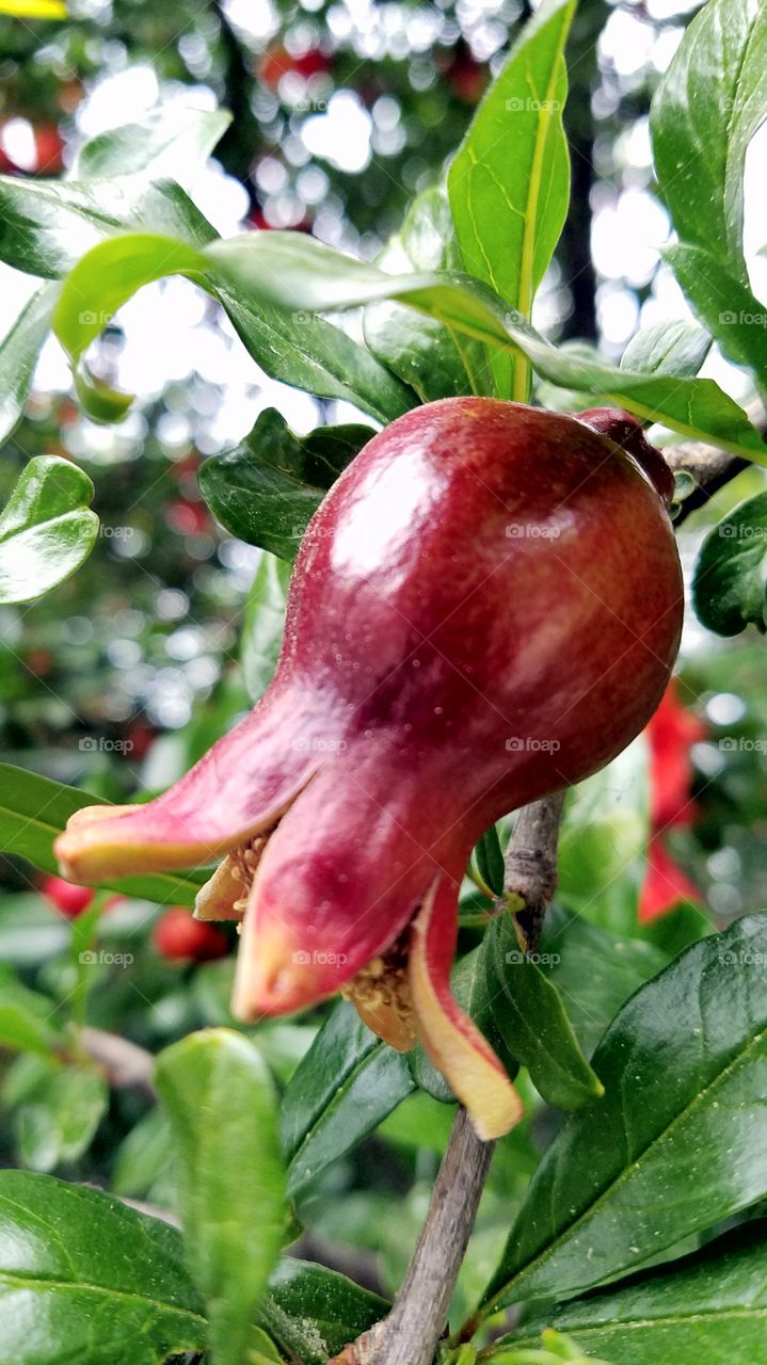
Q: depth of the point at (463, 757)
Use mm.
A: 133 mm
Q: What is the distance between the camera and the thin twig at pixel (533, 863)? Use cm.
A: 16.2 cm
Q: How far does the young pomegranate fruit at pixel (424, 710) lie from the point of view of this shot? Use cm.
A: 13.1 cm
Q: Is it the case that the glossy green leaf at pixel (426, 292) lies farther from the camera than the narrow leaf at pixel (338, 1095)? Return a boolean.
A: false
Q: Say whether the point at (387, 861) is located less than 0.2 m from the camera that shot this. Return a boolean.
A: true
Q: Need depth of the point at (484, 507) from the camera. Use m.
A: 0.134 m
